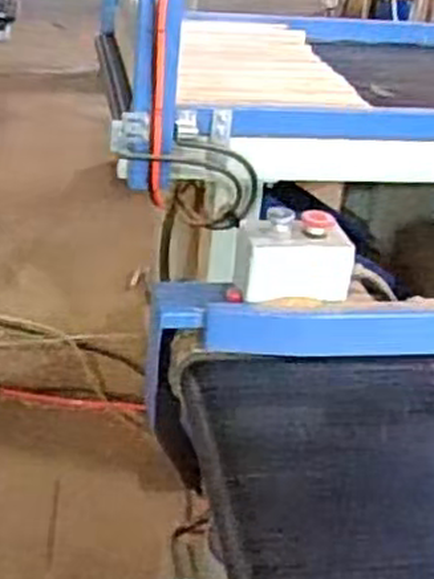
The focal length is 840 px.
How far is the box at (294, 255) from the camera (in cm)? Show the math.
Edges: (234, 255), (356, 255)
True size ≈ 14.7 cm
Apparent size = 356 - 234 = 122 px
Depth = focal length × true size / apparent size = 840 × 14.7 / 122 = 101.2 cm
